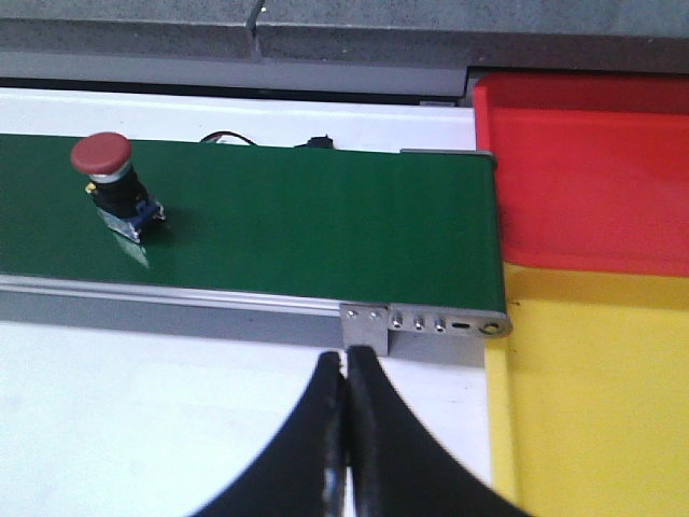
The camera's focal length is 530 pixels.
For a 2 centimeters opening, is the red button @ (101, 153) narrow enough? No.
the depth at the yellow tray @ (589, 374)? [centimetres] About 38.2 centimeters.
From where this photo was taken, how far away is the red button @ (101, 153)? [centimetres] About 34.9 centimeters.
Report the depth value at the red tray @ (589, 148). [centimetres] About 52.8 centimeters.
